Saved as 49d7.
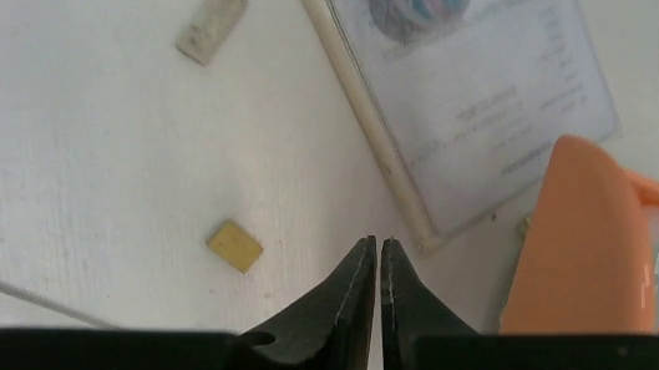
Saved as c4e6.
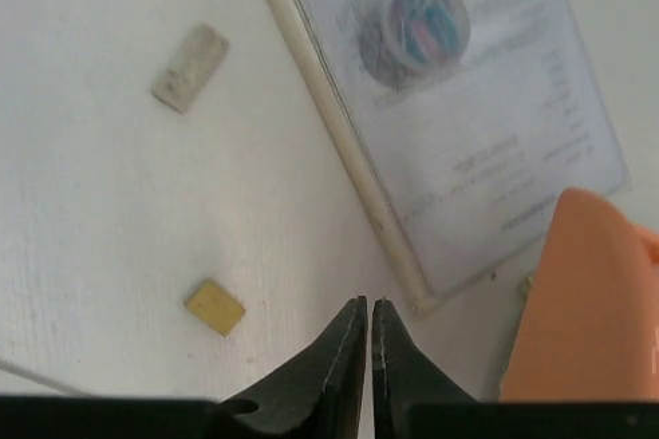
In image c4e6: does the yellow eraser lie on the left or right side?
left

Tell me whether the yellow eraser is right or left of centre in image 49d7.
left

